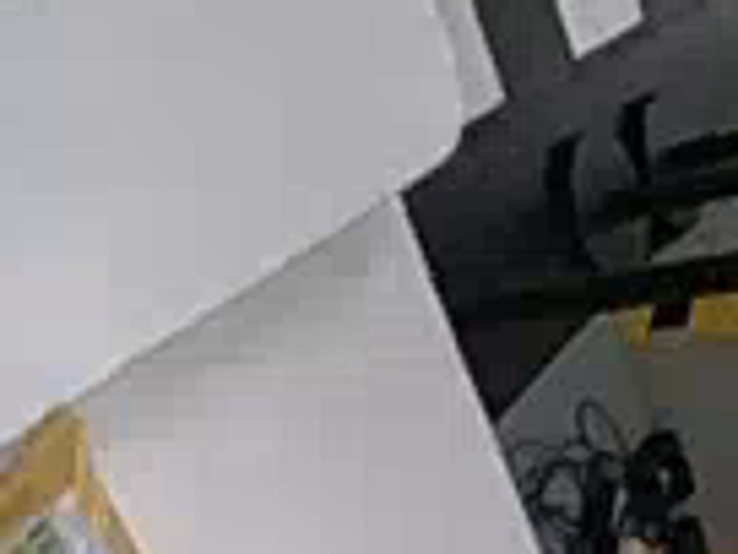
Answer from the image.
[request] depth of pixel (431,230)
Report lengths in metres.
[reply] 1.894 metres
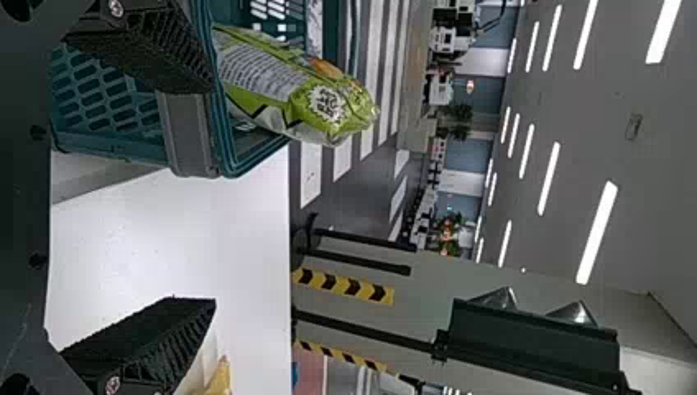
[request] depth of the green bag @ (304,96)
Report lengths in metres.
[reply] 0.289 metres
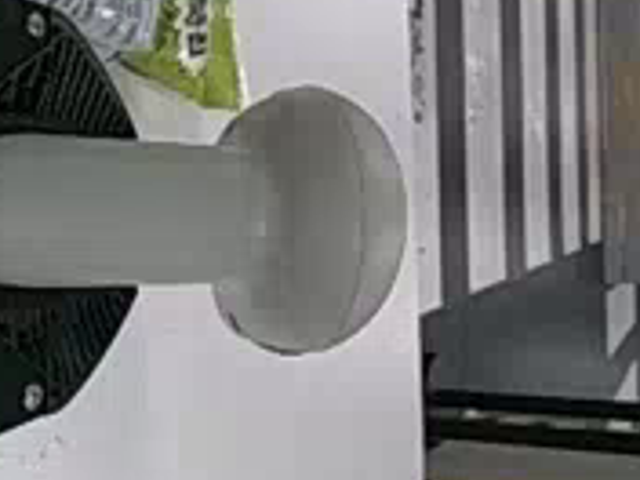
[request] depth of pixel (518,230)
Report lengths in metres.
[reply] 3.885 metres
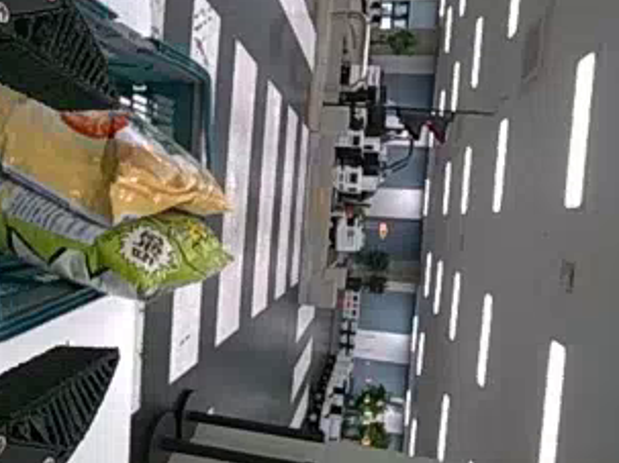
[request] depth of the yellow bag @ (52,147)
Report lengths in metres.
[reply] 0.286 metres
